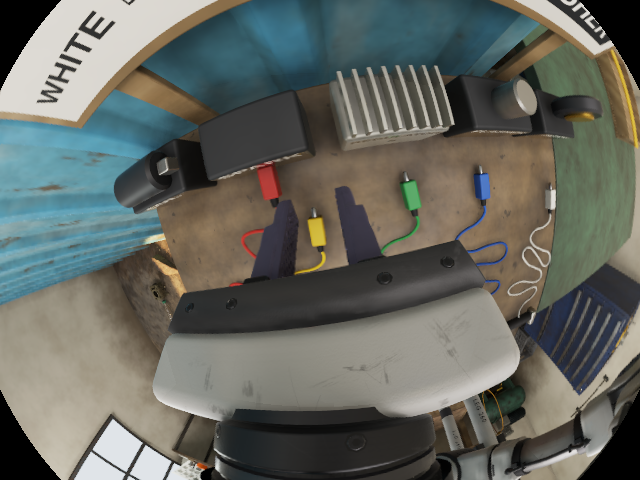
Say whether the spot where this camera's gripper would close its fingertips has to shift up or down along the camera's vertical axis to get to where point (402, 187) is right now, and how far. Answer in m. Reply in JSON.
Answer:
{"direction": "up", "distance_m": 0.025}

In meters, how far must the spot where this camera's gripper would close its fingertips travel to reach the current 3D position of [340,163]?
0.068

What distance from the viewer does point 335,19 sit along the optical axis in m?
0.121

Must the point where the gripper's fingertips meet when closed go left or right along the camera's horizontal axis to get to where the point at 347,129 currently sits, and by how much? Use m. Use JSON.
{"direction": "right", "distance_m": 0.022}

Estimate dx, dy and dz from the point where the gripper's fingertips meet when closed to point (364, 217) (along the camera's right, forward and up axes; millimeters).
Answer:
(26, -44, -13)

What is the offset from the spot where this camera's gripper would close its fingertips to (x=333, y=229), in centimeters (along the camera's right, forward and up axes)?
(1.7, 6.3, -1.4)

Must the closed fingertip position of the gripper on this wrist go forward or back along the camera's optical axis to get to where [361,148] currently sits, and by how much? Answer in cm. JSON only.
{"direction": "forward", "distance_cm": 3.7}

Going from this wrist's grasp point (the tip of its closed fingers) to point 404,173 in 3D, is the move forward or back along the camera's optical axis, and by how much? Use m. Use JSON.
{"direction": "forward", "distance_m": 0.032}

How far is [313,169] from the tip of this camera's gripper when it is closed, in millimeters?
63

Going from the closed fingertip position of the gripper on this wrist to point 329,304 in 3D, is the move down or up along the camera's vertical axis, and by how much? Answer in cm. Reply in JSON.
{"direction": "down", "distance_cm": 4.3}

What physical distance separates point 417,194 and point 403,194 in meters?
0.014

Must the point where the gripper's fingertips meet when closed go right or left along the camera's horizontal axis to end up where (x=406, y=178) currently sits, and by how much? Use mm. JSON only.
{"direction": "right", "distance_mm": 85}

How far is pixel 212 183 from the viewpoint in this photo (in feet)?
0.634

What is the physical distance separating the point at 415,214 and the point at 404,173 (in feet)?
0.136

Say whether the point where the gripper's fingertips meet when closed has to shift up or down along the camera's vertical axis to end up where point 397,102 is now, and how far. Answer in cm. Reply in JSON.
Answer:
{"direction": "up", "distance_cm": 7.1}

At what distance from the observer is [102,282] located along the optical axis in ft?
3.838

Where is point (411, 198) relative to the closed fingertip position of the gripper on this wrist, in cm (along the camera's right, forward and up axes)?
(8.9, 3.4, 1.4)

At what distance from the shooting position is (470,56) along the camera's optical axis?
15.2cm

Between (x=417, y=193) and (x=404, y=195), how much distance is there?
0.013 metres

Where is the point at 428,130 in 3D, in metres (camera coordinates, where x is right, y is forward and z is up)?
(0.078, 0.126, 0.079)
